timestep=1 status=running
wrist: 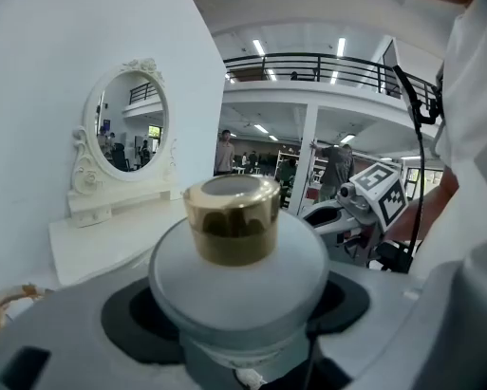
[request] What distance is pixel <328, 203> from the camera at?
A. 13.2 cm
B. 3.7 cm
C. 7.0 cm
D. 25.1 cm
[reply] D.
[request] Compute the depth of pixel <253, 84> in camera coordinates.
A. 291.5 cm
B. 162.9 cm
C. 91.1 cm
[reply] A.
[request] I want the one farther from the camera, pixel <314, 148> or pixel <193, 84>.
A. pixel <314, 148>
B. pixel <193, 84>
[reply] A.
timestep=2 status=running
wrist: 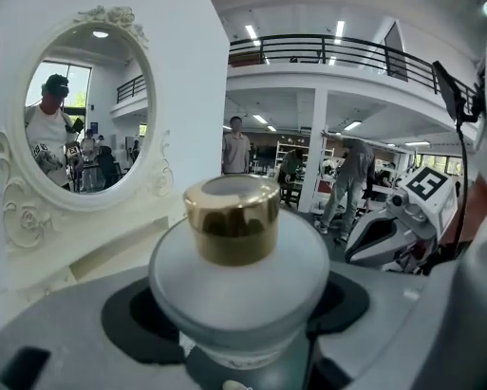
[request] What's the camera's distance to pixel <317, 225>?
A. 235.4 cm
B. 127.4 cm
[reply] A.
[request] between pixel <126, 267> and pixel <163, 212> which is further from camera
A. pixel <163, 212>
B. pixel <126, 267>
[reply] A.
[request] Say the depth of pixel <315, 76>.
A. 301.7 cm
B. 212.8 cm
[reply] B.
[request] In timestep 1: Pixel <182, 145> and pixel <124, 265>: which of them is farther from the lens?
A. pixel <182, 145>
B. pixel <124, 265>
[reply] A.
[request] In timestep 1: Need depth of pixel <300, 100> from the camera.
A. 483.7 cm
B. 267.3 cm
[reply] B.
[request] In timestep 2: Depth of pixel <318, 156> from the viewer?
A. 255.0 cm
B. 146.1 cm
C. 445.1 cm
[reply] A.
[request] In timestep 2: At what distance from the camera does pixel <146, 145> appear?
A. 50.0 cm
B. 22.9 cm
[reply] A.
